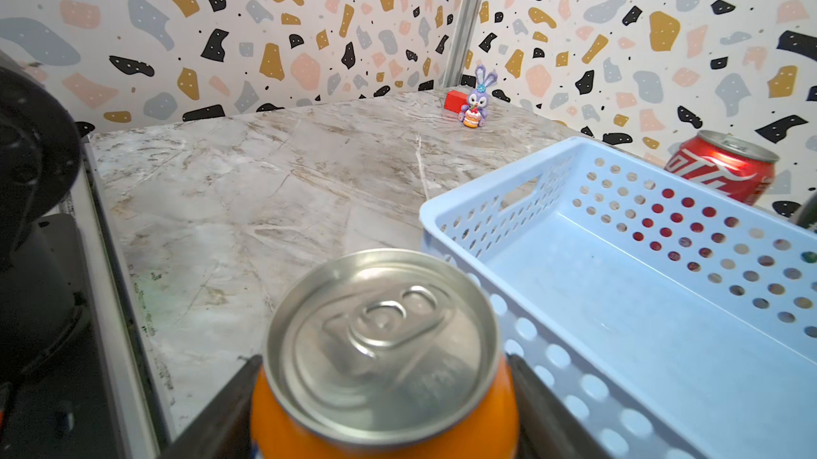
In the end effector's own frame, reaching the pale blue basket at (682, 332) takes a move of 8.8 inches to the right, 4.3 inches down and 4.4 inches forward.
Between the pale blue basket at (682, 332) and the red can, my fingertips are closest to the pale blue basket.
